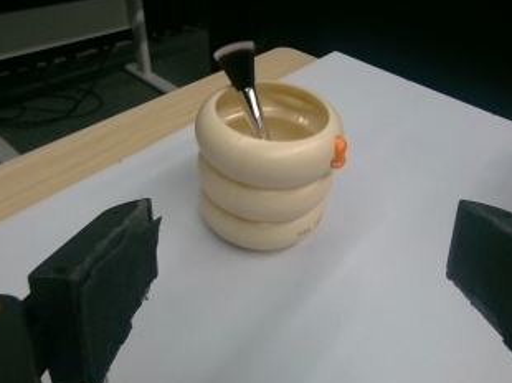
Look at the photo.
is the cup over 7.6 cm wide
yep
